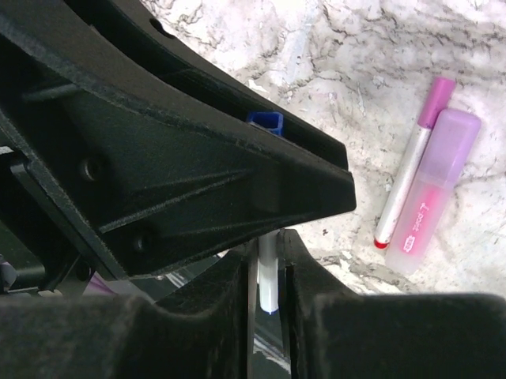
**If this image were projected onto a see-through screen, is the pink cap at pixel column 443, row 84 on the left or right for viewers behind the screen?
Options: right | left**
left

**Hit the pink cap at pixel column 443, row 84 from its right side, as seen in the image: would it move toward the picture's middle?
Options: yes | no**
yes

